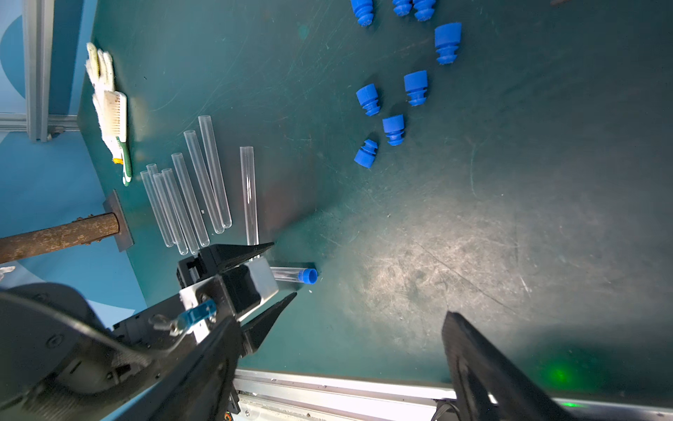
How far to go forward till I'm level with the small bright-blue plastic stopper at pixel (393, 123) (centimetres)? Number only.
12.4
How far in the gripper's pointing direction does the blue stopper at pixel (447, 32) lie beyond the fingertips (centimetres)? Number only.
11.7
Would you say the small bright-blue plastic stopper at pixel (393, 123) is left or right of the gripper?
right
Looking at the gripper, is the blue stopper at pixel (447, 32) off to its left or its right?
right
